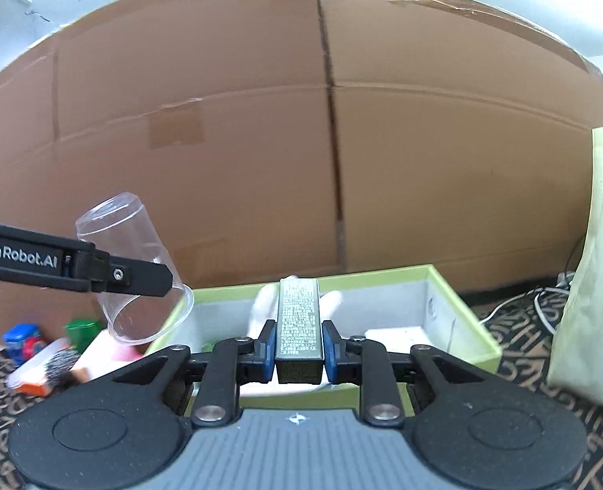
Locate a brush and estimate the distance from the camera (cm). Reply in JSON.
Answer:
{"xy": [58, 364], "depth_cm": 26.3}

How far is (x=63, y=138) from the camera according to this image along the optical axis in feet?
0.873

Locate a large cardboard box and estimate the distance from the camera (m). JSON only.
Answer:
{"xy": [301, 145], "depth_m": 0.314}

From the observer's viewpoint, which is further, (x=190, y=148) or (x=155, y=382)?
(x=190, y=148)

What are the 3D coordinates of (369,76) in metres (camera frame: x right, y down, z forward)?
(0.078, -0.195, 0.295)

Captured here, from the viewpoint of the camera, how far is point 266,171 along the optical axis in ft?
1.043

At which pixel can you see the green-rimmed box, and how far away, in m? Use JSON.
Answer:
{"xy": [480, 340], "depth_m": 0.193}

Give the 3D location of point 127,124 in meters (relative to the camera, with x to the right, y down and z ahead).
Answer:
(-0.199, -0.141, 0.279)

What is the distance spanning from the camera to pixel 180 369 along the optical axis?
7.4 cm

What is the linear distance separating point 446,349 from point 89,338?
1.497ft

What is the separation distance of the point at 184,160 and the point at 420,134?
0.276 m

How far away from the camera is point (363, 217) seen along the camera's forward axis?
0.343 meters

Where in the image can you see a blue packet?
(21, 340)

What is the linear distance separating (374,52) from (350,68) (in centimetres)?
4.0

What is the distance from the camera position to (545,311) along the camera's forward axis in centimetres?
32.9

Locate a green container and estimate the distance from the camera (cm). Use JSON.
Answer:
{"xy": [82, 330], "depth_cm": 32.3}

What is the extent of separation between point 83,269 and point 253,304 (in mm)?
248

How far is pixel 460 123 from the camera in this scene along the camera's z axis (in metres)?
0.317

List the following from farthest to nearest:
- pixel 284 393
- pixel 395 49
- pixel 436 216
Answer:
1. pixel 436 216
2. pixel 395 49
3. pixel 284 393

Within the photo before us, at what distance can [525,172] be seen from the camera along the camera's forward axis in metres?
0.341

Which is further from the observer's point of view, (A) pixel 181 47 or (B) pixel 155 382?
(A) pixel 181 47

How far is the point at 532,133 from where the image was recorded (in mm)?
324
